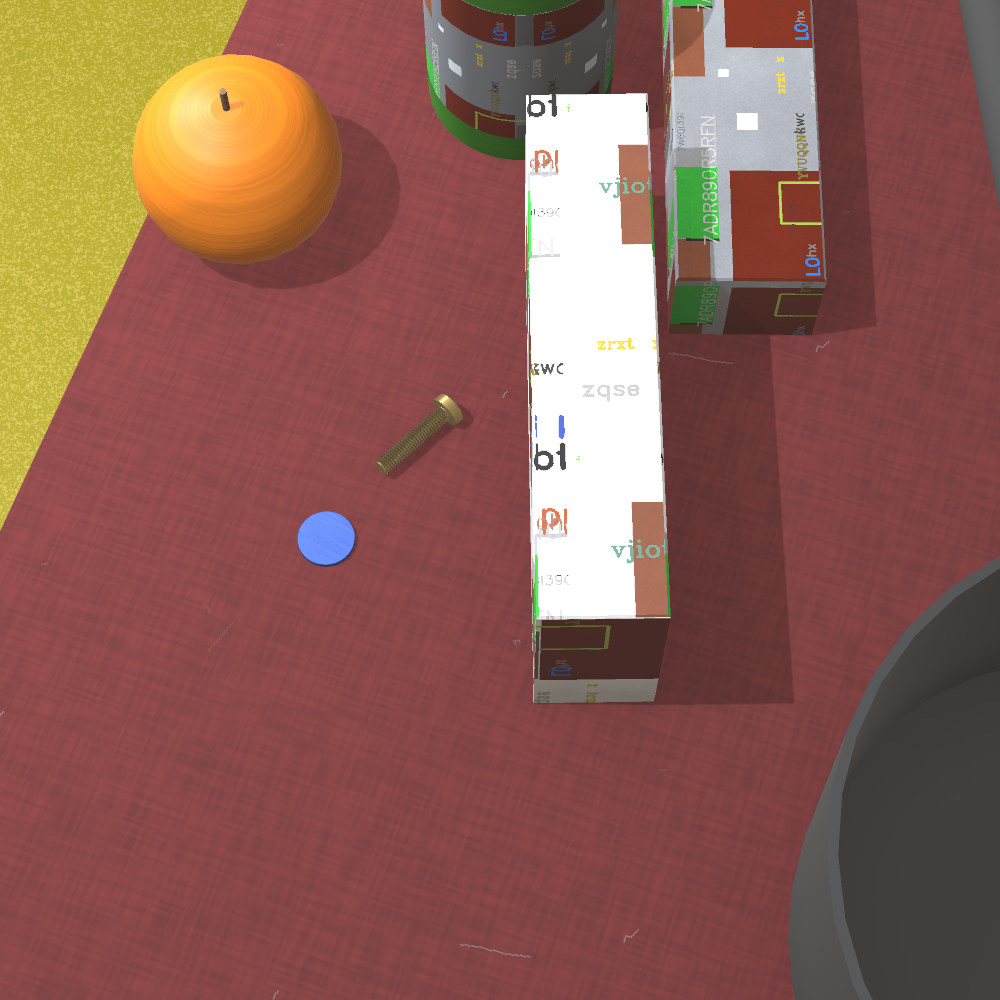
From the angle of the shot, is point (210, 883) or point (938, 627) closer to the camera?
point (938, 627)

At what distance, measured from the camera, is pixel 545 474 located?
66.1cm

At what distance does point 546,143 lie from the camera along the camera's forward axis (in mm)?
705

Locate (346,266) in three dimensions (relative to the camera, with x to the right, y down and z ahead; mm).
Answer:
(-55, -83, 784)

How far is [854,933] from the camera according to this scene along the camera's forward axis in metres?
0.69

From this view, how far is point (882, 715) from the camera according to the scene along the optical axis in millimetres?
678

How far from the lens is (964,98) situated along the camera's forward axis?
80.9 centimetres

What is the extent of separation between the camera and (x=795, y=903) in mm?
677

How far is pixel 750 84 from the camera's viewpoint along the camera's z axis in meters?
0.76

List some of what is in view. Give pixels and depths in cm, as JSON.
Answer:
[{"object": "bolt", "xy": [421, 432], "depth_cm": 75.0}]

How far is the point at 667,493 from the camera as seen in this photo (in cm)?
75.0

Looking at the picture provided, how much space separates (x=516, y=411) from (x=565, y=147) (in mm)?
102

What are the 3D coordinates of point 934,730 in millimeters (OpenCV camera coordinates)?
(141, 75, 714)

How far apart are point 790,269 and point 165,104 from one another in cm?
21.7

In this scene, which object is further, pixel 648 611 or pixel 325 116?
pixel 325 116

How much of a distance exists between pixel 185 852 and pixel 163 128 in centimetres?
23.9

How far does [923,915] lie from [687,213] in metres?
0.24

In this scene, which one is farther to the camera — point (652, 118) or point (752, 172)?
point (652, 118)
